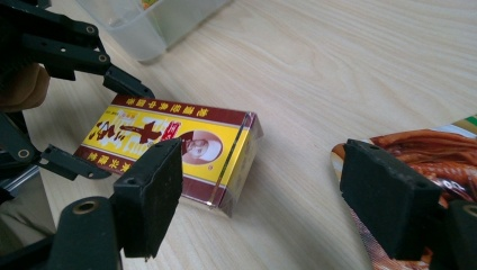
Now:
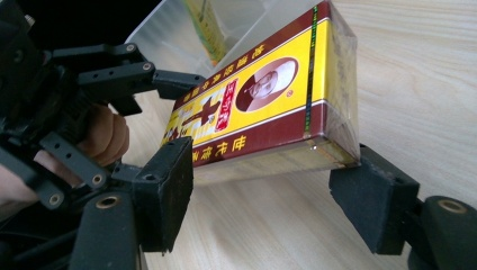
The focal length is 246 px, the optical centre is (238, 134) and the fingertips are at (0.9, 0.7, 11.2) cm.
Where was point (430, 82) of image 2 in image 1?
[323, 59]
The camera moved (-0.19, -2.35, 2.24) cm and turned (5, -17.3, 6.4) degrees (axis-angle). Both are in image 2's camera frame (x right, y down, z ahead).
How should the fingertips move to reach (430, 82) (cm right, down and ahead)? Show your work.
Same point in image 1: (323, 59)
Lens distortion: small
With the camera's turn undone = (323, 59) rotated by (-5, 17.3, -6.4) degrees = (405, 57)
Disparity in x = 405 − 430 = -25 px
Pixels from centre = 405 − 238 = 167 px
Depth = (focal length × move right − pixels from centre × move ahead) ÷ disparity = (246 × (-0.19) − 167 × 2.24) ÷ (-25) = (-46.74 − 374.08) ÷ (-25) = -420.82 ÷ (-25) = 16.8 cm
Right of the camera ≈ 13.3 cm
Down from the camera ≈ -3.6 cm
From the fingertips = (right, down, depth) − fingertips = (13.3, -3.6, 16.8) − (0.9, 0.7, 11.2) = (12.4, -4.3, 5.6) cm
Between the fingers? no
